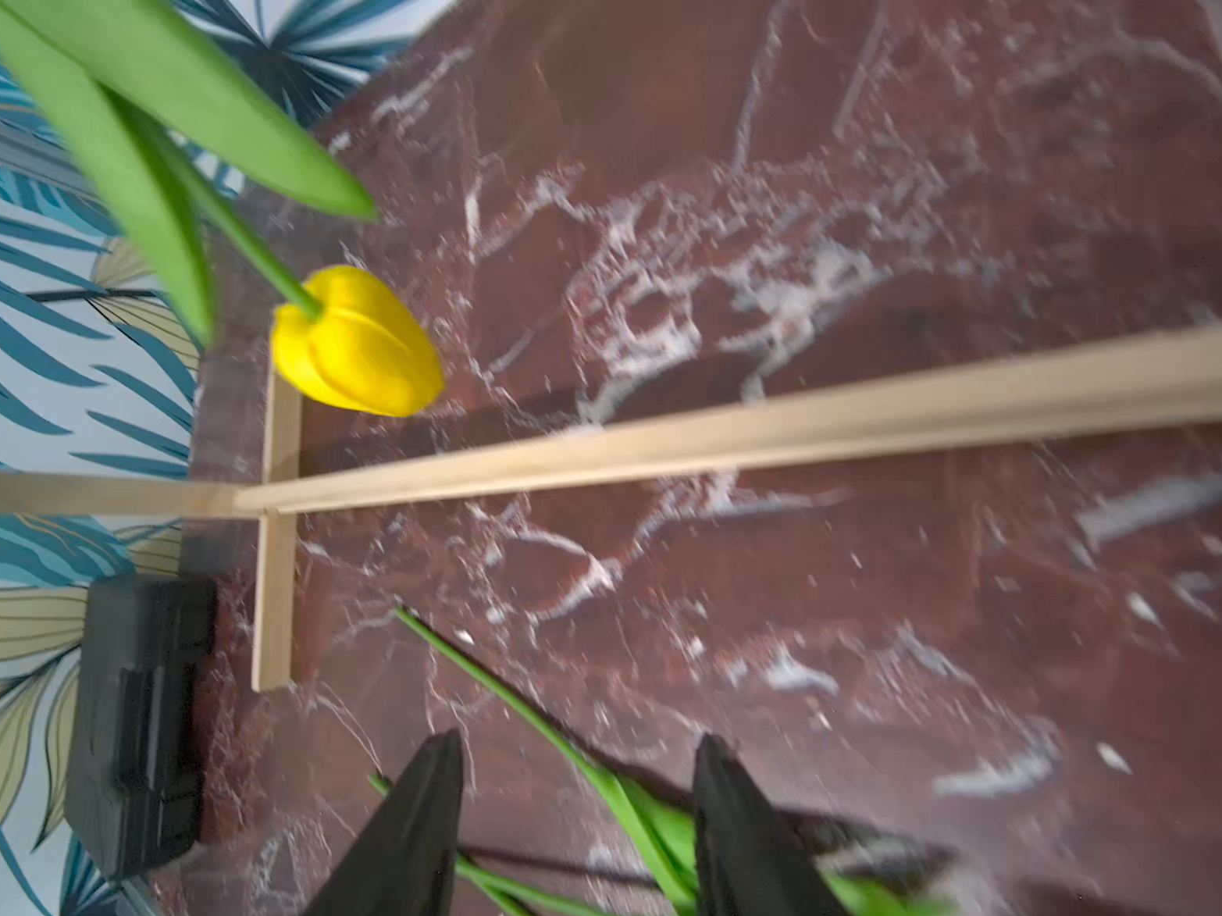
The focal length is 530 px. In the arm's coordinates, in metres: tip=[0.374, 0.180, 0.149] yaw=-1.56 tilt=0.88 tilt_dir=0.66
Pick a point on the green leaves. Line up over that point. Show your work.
Green leaves: pixel (657, 825)
Spot straight below the gripper: (782, 664)
Error right in the picture ≈ -0.051 m
Error up in the picture ≈ -0.061 m
Picture right, in the arm's axes = (cos(yaw), sin(yaw)) = (cos(-1.56), sin(-1.56)) = (0.011, -1.000)
Picture up, in the arm's axes = (-sin(yaw), cos(yaw)) = (1.000, 0.011)
Move = error right × picture right + error up × picture up = -0.051 × (0.011, -1.000) + (-0.061) × (1.000, 0.011) = (-0.062, 0.050) m
Target = tip + move = (0.374, 0.180) + (-0.062, 0.050) = (0.312, 0.230) m
Distance to move = √((-0.062)² + 0.050²) = 0.080 m
Lined up to begin with (within 0.02 m)? 0.080 ≥ 0.02, so no
